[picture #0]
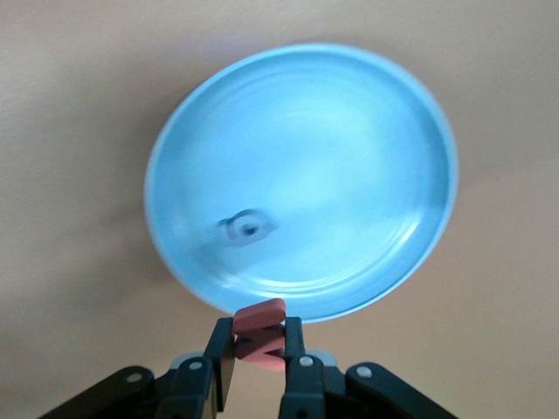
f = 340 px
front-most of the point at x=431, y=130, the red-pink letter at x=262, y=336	The red-pink letter at x=262, y=336
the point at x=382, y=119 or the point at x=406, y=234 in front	The point at x=382, y=119
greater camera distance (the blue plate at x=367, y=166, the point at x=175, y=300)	The point at x=175, y=300
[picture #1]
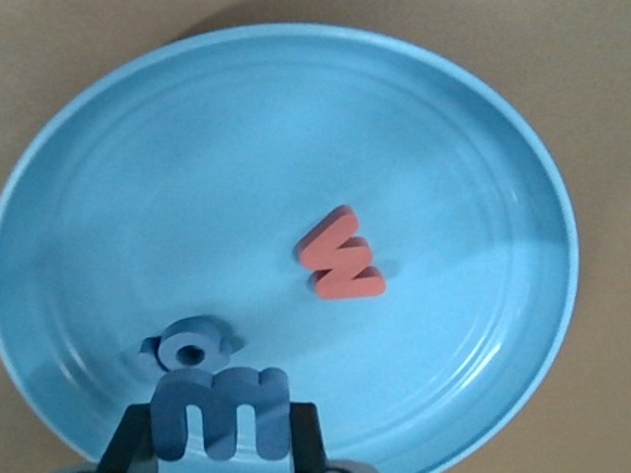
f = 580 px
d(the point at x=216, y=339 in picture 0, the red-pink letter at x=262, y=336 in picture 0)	2.0 cm
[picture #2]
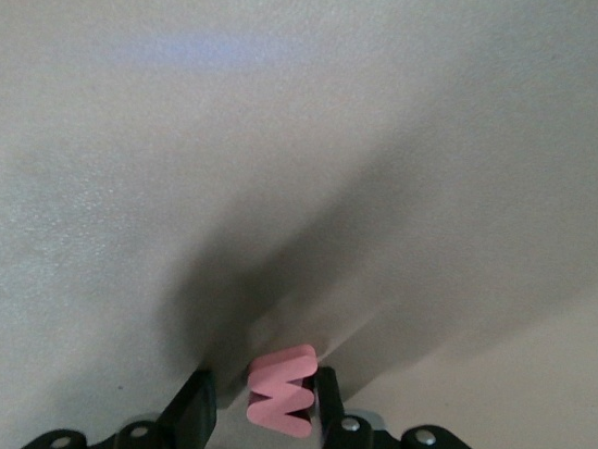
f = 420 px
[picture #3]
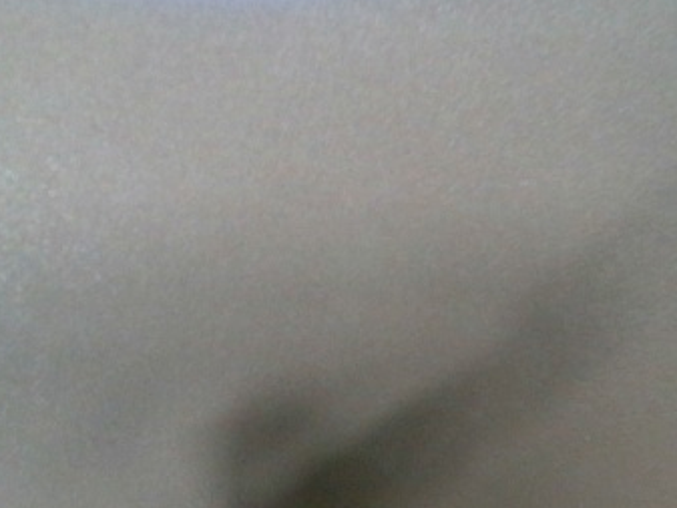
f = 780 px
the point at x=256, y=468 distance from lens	14.8 cm
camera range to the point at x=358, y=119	13.3 cm
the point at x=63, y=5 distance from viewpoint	13.1 cm
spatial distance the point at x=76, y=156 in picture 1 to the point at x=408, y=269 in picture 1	12.2 cm
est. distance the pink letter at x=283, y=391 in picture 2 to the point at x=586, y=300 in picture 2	11.3 cm
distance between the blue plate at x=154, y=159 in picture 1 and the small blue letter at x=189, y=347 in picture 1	7.7 cm
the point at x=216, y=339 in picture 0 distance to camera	13.8 cm
